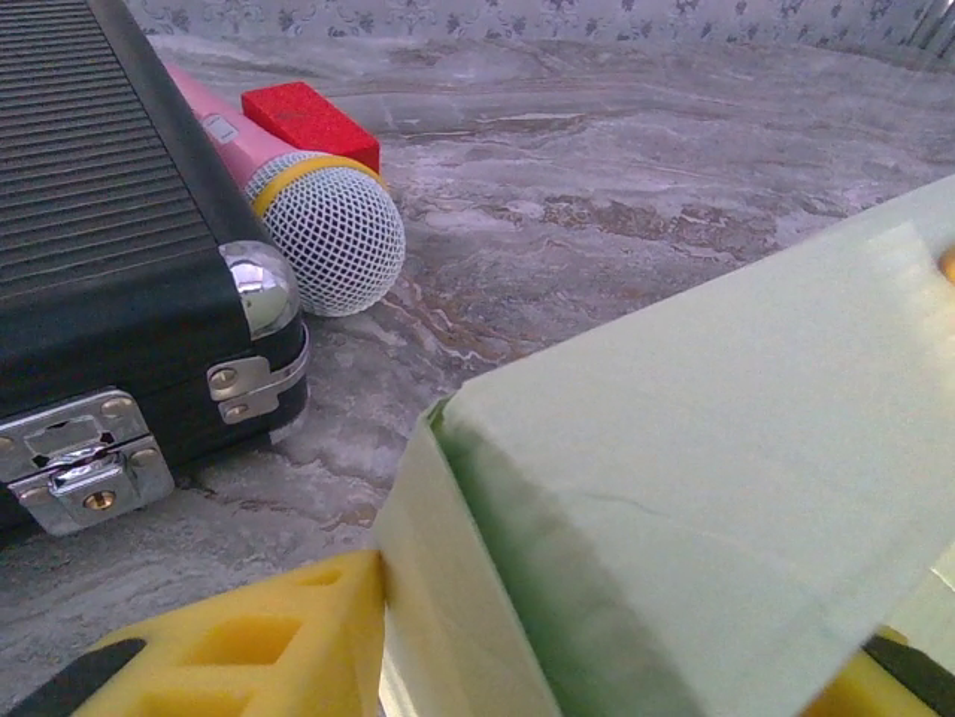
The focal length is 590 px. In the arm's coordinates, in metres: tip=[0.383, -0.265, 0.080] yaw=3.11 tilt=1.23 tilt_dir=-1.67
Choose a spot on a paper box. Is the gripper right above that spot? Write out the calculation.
Paper box: at (702, 493)
Going straight down, the gripper lands at: (493, 579)
Gap right in the image ≈ 0.017 m
Gap up in the image ≈ -0.006 m (measured in the arm's xy plane; from this camera angle, the point appears above the landing spot)
Image right, in the arm's axes = (cos(yaw), sin(yaw)) = (cos(3.11), sin(3.11)) = (-1.000, 0.032)
Image up, in the arm's axes = (-sin(yaw), cos(yaw)) = (-0.032, -1.000)
Move = gap right * image right + gap up * image up = 0.017 * (-1.000, 0.032) + (-0.006) * (-0.032, -1.000) = (-0.017, 0.007) m
Goal = tip + move = (0.383, -0.265) + (-0.017, 0.007) = (0.366, -0.258) m
Length of the move = sqrt((-0.017)^2 + 0.007^2) = 0.018 m
Lined up (within 0.02 m)? 0.018 < 0.02, so yes
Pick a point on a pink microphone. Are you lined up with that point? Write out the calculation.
Pink microphone: at (329, 230)
Going straight down, the gripper lands at: (493, 579)
Gap right in the image ≈ -0.045 m
Gap up in the image ≈ 0.105 m
Image right, in the arm's axes = (cos(yaw), sin(yaw)) = (cos(3.11), sin(3.11)) = (-1.000, 0.032)
Image up, in the arm's axes = (-sin(yaw), cos(yaw)) = (-0.032, -1.000)
Move = gap right * image right + gap up * image up = -0.045 * (-1.000, 0.032) + 0.105 * (-0.032, -1.000) = (0.042, -0.106) m
Goal = tip + move = (0.383, -0.265) + (0.042, -0.106) = (0.425, -0.371) m
Length of the move = sqrt(0.042^2 + (-0.106)^2) = 0.114 m
Lined up (within 0.02 m)? 0.114 >= 0.02, so no
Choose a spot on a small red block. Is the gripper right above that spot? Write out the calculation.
Small red block: at (306, 120)
Going straight down, the gripper lands at: (493, 579)
Gap right in the image ≈ -0.071 m
Gap up in the image ≈ 0.192 m
Image right, in the arm's axes = (cos(yaw), sin(yaw)) = (cos(3.11), sin(3.11)) = (-1.000, 0.032)
Image up, in the arm's axes = (-sin(yaw), cos(yaw)) = (-0.032, -1.000)
Move = gap right * image right + gap up * image up = -0.071 * (-1.000, 0.032) + 0.192 * (-0.032, -1.000) = (0.065, -0.194) m
Goal = tip + move = (0.383, -0.265) + (0.065, -0.194) = (0.448, -0.459) m
Length of the move = sqrt(0.065^2 + (-0.194)^2) = 0.205 m
Lined up (within 0.02 m)? 0.205 >= 0.02, so no
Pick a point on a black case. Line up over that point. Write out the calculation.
Black case: at (105, 254)
Going straight down, the gripper lands at: (493, 579)
Gap right in the image ≈ -0.082 m
Gap up in the image ≈ 0.057 m
Image right, in the arm's axes = (cos(yaw), sin(yaw)) = (cos(3.11), sin(3.11)) = (-1.000, 0.032)
Image up, in the arm's axes = (-sin(yaw), cos(yaw)) = (-0.032, -1.000)
Move = gap right * image right + gap up * image up = -0.082 * (-1.000, 0.032) + 0.057 * (-0.032, -1.000) = (0.080, -0.060) m
Goal = tip + move = (0.383, -0.265) + (0.080, -0.060) = (0.463, -0.325) m
Length of the move = sqrt(0.080^2 + (-0.060)^2) = 0.100 m
Already lined up (within 0.02 m)? 0.100 >= 0.02, so no
